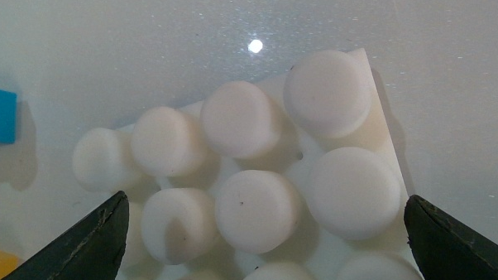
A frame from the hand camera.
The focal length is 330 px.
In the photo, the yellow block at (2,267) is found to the left of the gripper.
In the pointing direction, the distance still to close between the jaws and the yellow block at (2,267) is 3cm.
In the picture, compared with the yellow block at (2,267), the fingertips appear higher.
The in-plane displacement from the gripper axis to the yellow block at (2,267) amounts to 13cm to the left and 7cm down.
